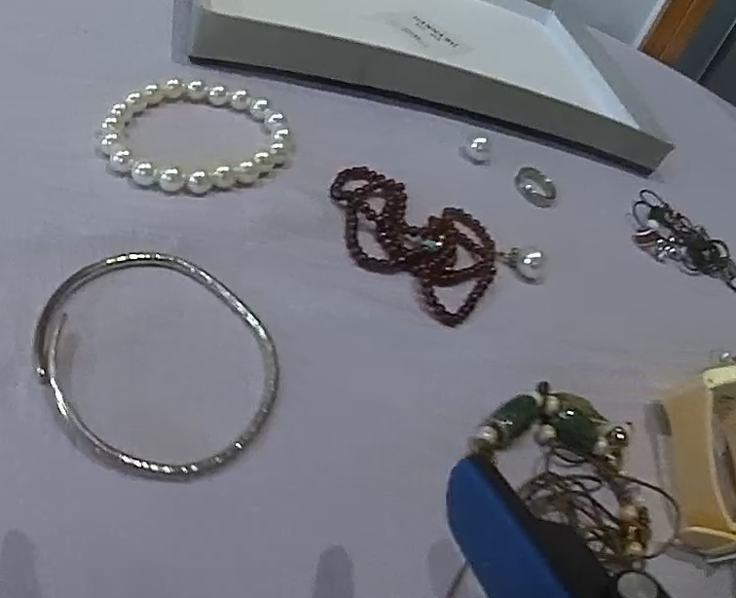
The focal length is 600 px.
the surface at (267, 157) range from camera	0.220 meters.
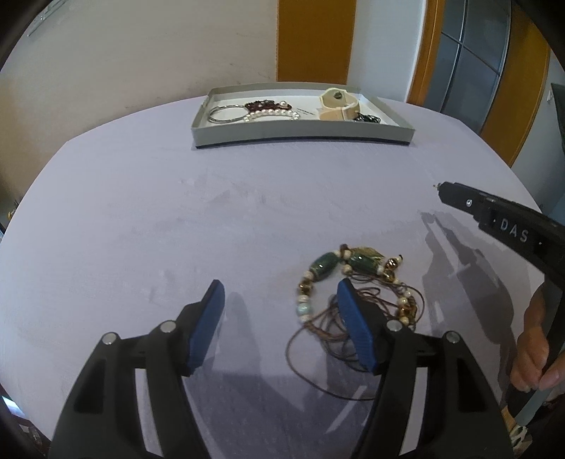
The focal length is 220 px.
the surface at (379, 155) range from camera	0.238 meters.
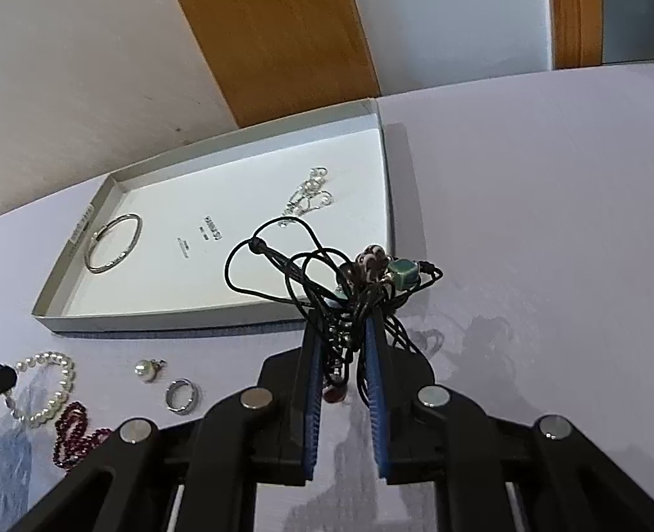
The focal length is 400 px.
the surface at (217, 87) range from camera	0.400 meters.
